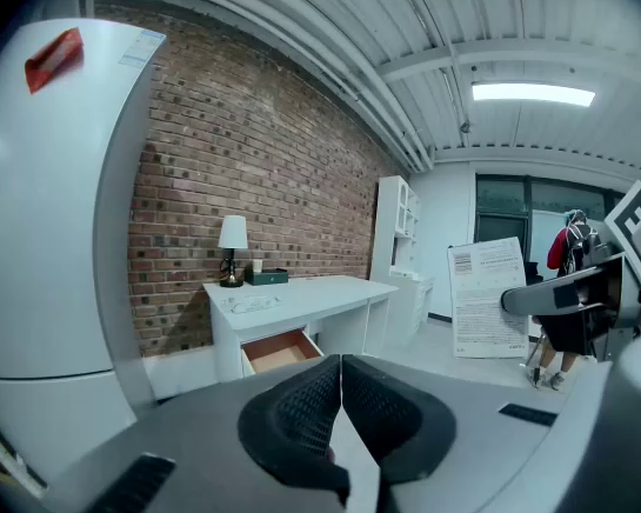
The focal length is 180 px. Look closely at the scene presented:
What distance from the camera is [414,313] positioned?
1.780 m

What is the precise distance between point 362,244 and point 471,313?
2.005 metres

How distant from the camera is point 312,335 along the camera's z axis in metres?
1.498

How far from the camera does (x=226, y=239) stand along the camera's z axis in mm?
916

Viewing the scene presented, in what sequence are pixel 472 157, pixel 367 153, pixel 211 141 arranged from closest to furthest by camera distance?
pixel 211 141, pixel 367 153, pixel 472 157

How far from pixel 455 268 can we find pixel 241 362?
72.5 cm

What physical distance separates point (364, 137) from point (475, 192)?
2268mm

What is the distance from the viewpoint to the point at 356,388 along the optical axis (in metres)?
0.080

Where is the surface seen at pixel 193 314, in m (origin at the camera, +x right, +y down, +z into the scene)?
(-0.758, 0.328, 0.915)

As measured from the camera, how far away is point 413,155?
2.434m

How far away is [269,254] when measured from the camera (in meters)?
1.263

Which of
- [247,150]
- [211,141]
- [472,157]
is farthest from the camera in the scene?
[472,157]

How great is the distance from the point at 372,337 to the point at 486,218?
3.184 metres

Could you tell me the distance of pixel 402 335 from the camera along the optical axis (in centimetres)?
178.7

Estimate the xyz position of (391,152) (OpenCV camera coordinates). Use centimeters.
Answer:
(107.3, -167.4, 247.2)

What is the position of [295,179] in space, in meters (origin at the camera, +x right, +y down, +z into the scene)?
(-0.200, -0.605, 1.348)

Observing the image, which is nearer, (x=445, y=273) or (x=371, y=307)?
(x=371, y=307)

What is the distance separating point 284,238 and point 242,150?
0.667m

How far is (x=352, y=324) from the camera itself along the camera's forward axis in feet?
4.088

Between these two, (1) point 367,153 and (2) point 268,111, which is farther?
(1) point 367,153

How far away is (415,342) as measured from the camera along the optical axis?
1.938m

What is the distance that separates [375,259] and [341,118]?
165.9cm

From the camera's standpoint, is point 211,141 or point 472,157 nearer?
point 211,141
